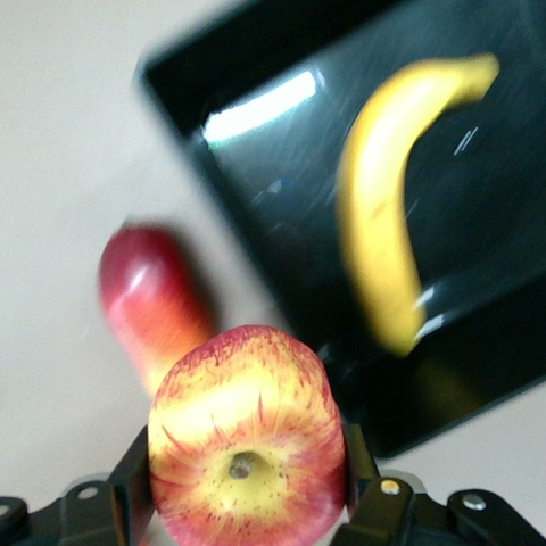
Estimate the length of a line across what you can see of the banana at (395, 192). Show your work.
Real span ≈ 17.1 cm
Edges: (362, 306), (435, 59)
Apparent span = sqrt((435 - 362)^2 + (306 - 59)^2) = 258 px
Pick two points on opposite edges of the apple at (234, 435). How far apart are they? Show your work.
Real span ≈ 5.8 cm
Edges: (149, 435), (341, 435)
Apparent span = 341 - 149 = 192 px
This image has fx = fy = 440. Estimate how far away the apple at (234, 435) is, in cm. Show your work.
Depth = focal length * real span / apparent span = 440 * 5.8 / 192 = 13.3 cm
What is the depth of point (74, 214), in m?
0.312
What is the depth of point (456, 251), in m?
0.318
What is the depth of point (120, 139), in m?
0.301
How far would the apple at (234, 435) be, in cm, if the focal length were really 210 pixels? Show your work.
Depth = focal length * real span / apparent span = 210 * 5.8 / 192 = 6.3 cm
